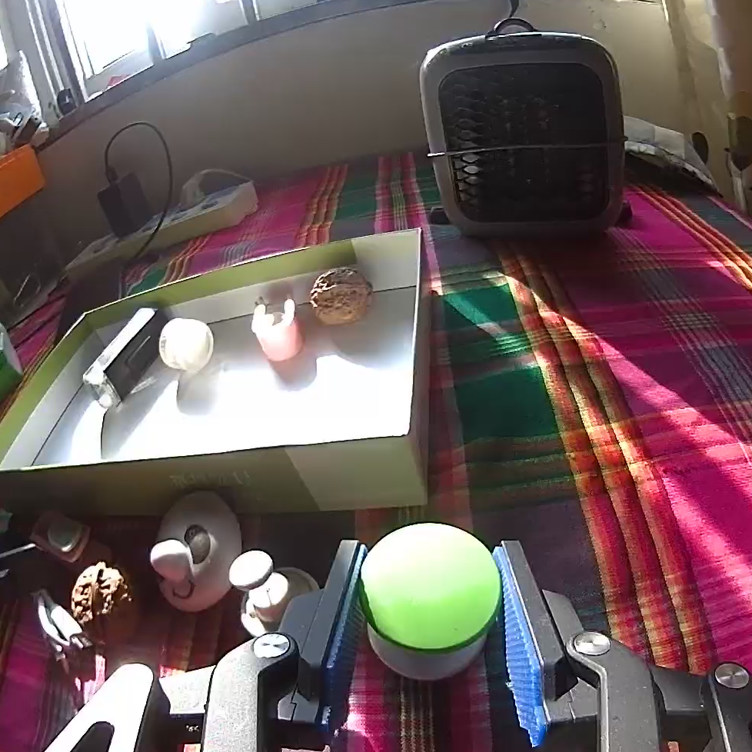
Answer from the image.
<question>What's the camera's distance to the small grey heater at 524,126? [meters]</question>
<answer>0.224 m from the camera.</answer>
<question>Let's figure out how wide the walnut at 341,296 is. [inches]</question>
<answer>Roughly 1.2 in.</answer>
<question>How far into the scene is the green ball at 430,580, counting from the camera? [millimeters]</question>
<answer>Roughly 106 mm from the viewpoint.</answer>
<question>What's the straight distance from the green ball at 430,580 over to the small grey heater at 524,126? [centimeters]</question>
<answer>Looks like 24.6 cm.</answer>
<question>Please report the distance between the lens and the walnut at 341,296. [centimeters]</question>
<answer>Its depth is about 22.3 cm.</answer>
